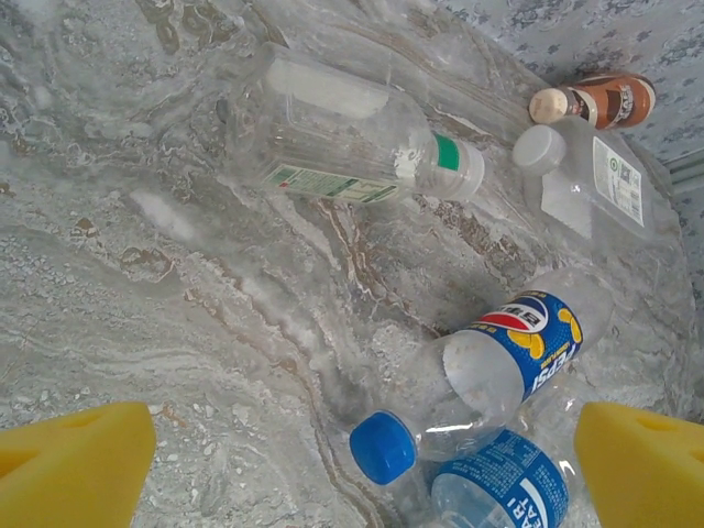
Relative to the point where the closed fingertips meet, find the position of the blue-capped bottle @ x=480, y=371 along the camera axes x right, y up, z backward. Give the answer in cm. (6.5, -2.2, -13.8)
